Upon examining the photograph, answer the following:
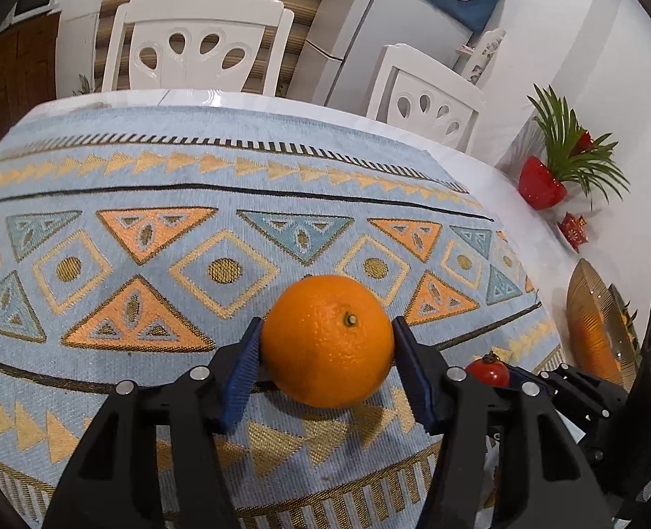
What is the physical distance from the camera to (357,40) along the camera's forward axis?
0.727 meters

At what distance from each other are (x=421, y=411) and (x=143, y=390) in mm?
91

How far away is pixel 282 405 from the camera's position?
11.4 cm

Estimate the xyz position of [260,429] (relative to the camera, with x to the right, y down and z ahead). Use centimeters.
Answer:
(-3.0, 7.6, 10.3)

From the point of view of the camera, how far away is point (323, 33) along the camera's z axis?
82.6cm

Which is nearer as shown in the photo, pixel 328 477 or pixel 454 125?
pixel 328 477

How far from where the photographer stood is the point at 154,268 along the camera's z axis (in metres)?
0.127

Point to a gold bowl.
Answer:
[594,324]

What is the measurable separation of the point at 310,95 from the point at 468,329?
1074 mm

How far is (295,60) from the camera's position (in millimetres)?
1223

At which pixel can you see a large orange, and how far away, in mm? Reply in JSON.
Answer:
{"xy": [326, 342], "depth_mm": 89}

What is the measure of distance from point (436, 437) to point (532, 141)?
33.59 inches

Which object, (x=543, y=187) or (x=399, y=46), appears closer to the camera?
(x=399, y=46)

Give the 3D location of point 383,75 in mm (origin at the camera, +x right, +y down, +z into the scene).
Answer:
(124, -398, 453)

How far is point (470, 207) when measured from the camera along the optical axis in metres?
0.304

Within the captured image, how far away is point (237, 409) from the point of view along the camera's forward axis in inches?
2.85

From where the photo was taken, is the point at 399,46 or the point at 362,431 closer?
the point at 362,431

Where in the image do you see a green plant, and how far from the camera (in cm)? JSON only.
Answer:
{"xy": [543, 186], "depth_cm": 51.1}

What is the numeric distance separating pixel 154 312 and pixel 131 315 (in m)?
0.013

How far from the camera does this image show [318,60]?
0.874 metres

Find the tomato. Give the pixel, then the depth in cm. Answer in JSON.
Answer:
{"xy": [489, 370], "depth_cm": 13.3}
